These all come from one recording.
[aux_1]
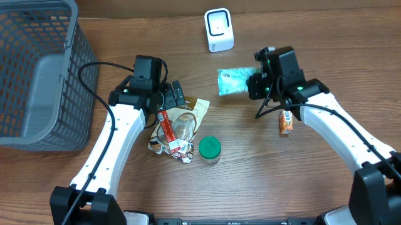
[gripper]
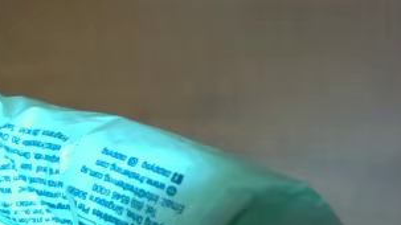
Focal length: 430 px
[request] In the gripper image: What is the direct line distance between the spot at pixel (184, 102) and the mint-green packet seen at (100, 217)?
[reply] Around 17 centimeters.
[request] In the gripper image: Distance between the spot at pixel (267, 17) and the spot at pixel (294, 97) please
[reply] Around 5 centimeters.
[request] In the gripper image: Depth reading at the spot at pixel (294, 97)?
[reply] Around 24 centimeters.
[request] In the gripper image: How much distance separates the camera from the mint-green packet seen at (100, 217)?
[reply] Around 8 centimeters.
